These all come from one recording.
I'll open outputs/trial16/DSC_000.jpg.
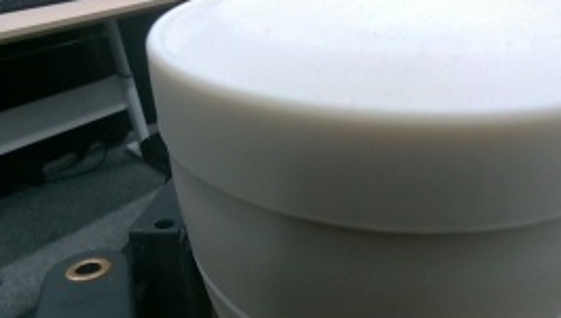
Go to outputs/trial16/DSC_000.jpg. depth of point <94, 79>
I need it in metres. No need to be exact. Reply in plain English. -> The camera sees point <94, 79> at a depth of 1.8m.
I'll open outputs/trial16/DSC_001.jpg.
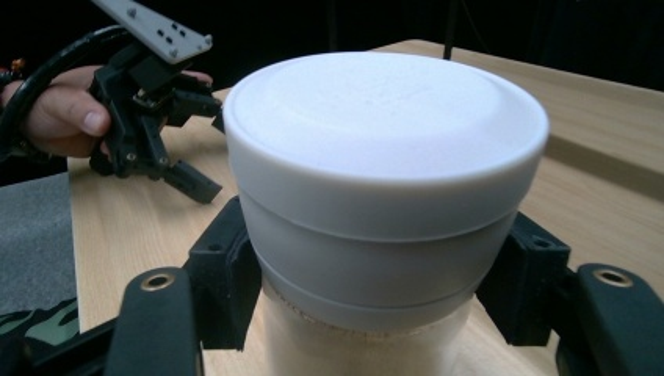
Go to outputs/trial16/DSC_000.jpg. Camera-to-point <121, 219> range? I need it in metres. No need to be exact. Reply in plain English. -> Point <121, 219> appears at a camera distance of 1.6m.
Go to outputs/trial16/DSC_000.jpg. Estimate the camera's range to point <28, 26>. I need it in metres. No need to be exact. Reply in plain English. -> The distance from the camera to point <28, 26> is 1.3m.
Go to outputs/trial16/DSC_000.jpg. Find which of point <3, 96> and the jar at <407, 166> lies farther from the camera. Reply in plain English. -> Of point <3, 96> and the jar at <407, 166>, the more remote from the camera is point <3, 96>.
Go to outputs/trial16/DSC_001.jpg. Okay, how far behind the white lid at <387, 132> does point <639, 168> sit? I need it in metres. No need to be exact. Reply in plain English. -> With the white lid at <387, 132> set to zero depth, point <639, 168> sits at 0.2m.
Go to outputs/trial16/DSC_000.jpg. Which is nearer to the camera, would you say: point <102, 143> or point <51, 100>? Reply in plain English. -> Of point <51, 100> and point <102, 143>, the one nearer the lens is point <51, 100>.
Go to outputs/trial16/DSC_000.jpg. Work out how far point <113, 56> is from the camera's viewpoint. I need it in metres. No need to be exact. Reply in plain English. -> In camera coordinates, point <113, 56> has a depth of 1.8m.
